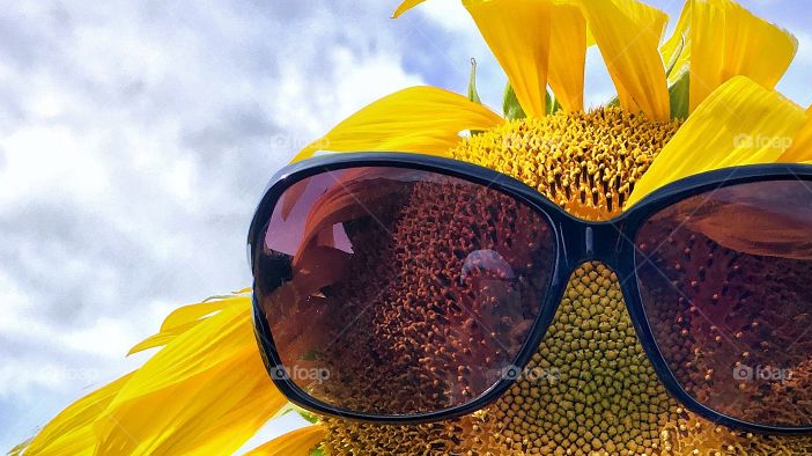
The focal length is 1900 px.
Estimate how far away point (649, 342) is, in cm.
40.1
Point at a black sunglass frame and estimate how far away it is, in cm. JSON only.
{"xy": [585, 252], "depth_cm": 40.0}
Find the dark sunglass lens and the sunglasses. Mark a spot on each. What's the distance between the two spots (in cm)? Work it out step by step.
Dark sunglass lens: pixel (399, 287), depth ≈ 41.3 cm
Sunglasses: pixel (509, 259), depth ≈ 40.2 cm
Difference in the image plane ≈ 2.4 cm
Depth difference = 41.3 − 40.2 = 1.1 cm
Straight-line distance = √(difference in the image plane² + depth difference²) = √(2.4² + 1.1²) = 2.6 cm
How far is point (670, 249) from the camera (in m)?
0.398
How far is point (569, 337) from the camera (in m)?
0.407
